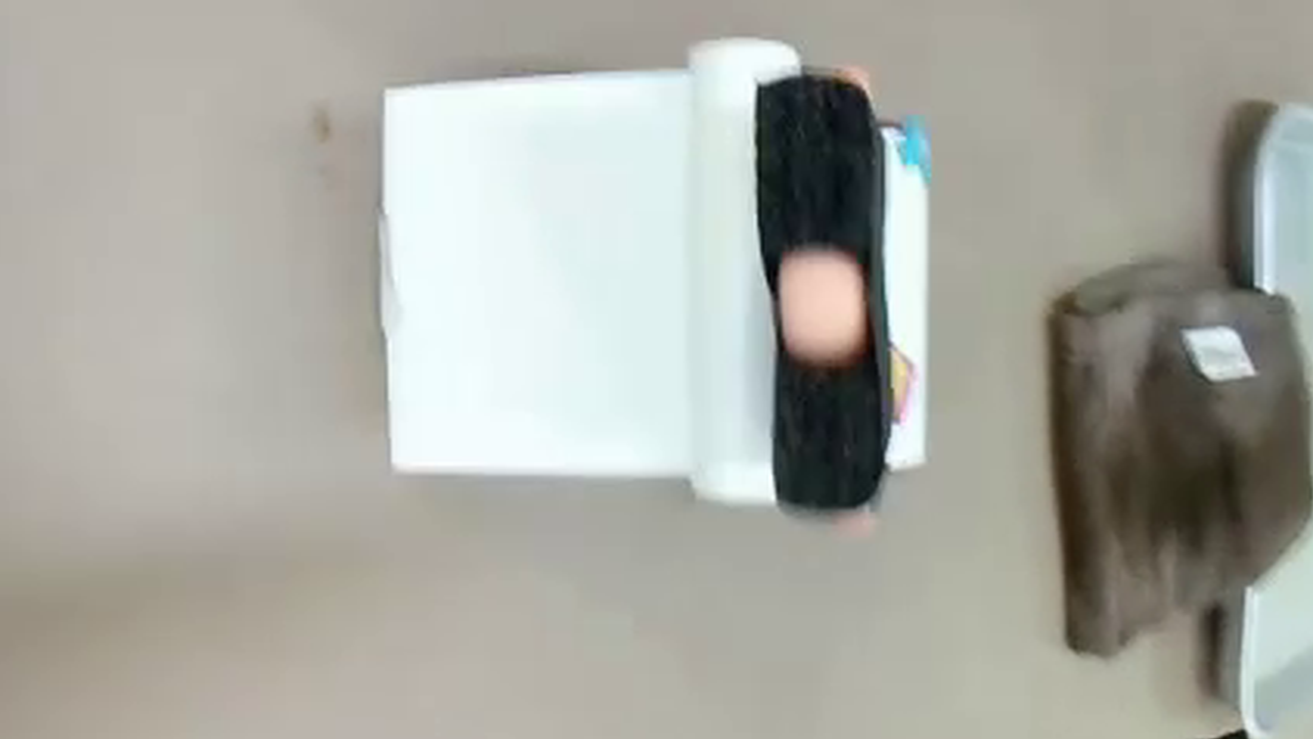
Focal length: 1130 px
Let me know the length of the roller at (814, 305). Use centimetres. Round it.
8 centimetres.
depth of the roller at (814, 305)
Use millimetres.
Its depth is about 199 millimetres.
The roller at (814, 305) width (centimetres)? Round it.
About 2 centimetres across.
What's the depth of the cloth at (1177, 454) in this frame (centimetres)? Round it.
The camera is 49 centimetres from the cloth at (1177, 454).
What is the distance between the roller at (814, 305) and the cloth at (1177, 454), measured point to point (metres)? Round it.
It comes to 0.34 metres.
